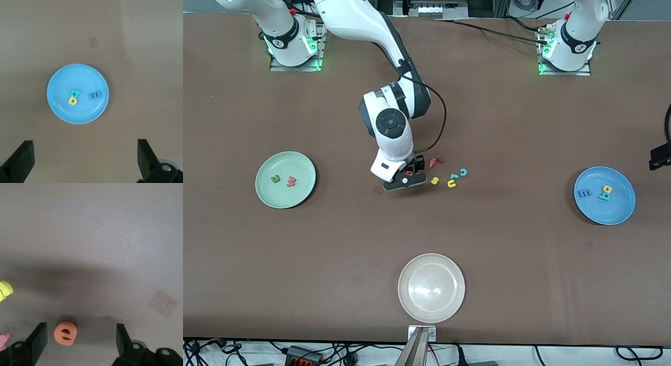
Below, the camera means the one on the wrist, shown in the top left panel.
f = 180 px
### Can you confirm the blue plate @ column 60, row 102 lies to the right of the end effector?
No

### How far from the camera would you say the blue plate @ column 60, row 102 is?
I'd estimate 58.2 centimeters.

